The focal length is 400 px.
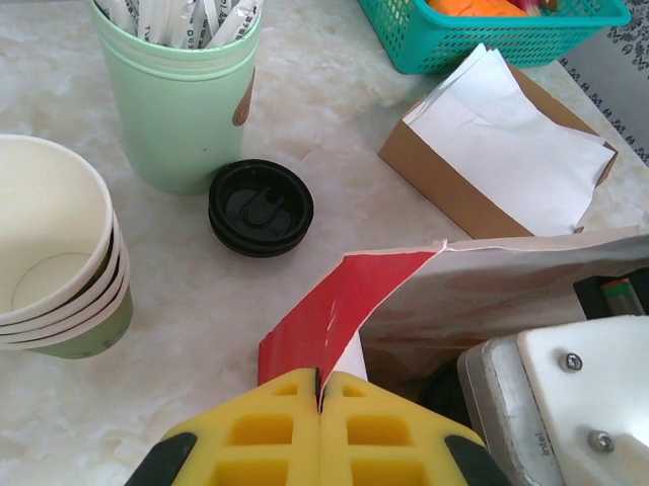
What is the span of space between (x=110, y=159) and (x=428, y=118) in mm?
319

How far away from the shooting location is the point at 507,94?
486 millimetres

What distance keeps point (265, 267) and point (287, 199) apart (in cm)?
6.5

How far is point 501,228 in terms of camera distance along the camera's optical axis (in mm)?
393

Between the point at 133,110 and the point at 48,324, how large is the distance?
6.60 inches

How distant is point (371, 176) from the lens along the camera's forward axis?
430 millimetres

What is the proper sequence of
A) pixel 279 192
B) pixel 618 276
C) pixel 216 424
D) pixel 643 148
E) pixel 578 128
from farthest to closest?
pixel 643 148 → pixel 578 128 → pixel 279 192 → pixel 618 276 → pixel 216 424

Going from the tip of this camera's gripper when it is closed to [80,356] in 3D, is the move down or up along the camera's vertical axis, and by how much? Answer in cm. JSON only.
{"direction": "down", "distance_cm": 4.0}

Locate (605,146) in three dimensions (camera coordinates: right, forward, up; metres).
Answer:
(0.345, 0.472, 0.120)

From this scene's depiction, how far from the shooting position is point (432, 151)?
0.39 m

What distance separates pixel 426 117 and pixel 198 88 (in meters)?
0.26

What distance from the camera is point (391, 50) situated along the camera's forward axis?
1.662 ft

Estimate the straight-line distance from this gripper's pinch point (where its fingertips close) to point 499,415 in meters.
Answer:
0.06

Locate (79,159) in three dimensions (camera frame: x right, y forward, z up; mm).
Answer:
(-110, 182, 40)

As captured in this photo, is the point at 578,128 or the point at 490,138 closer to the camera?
the point at 490,138

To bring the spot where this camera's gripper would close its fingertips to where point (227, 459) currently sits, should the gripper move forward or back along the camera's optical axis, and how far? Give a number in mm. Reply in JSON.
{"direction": "back", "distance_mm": 35}

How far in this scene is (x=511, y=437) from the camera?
0.11m

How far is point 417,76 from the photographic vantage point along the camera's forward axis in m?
0.52

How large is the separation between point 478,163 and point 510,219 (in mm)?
70

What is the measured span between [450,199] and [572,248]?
0.941ft

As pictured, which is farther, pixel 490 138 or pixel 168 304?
pixel 490 138

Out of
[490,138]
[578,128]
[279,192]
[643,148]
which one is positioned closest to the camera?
[279,192]

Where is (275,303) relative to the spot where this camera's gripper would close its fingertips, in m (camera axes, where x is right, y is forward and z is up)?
(-0.037, 0.249, -0.014)

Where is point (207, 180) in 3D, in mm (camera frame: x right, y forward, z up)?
(-98, 353, 58)

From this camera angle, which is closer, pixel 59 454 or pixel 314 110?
pixel 59 454

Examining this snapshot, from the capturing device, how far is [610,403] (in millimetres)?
107

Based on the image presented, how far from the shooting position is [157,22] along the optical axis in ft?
0.70
